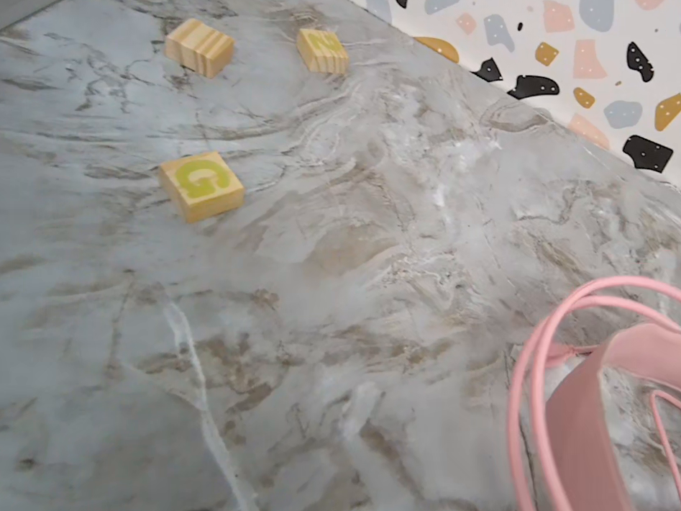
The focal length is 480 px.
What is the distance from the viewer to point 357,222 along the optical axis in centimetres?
30.9

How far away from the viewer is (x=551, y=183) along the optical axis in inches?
15.60

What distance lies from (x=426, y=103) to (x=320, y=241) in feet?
0.600

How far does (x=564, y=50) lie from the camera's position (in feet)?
1.488

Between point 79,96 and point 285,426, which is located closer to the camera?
point 285,426

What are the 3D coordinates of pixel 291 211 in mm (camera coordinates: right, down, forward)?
(-25, -24, 301)

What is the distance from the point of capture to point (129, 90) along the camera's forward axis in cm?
32.4

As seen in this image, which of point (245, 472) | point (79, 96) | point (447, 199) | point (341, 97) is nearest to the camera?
point (245, 472)

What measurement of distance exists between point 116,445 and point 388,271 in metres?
0.151

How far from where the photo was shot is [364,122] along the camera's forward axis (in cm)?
36.9

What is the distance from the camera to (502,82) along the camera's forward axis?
49.9cm

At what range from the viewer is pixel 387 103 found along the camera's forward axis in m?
0.393

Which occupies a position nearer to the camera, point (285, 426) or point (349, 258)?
point (285, 426)

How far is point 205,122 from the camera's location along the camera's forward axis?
12.77 inches

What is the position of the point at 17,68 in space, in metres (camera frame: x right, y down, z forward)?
(-0.164, -0.093, 0.311)

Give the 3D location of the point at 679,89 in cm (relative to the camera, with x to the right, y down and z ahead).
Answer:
(34.6, -16.1, 43.2)

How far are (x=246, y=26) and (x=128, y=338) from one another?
0.251 m

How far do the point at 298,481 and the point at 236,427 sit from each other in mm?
34

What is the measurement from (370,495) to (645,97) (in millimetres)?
459

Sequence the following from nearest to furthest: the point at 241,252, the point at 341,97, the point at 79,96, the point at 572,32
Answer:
the point at 241,252 → the point at 79,96 → the point at 341,97 → the point at 572,32

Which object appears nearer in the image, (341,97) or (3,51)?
(3,51)

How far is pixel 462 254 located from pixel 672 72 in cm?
32.3

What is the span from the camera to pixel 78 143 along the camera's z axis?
292 mm
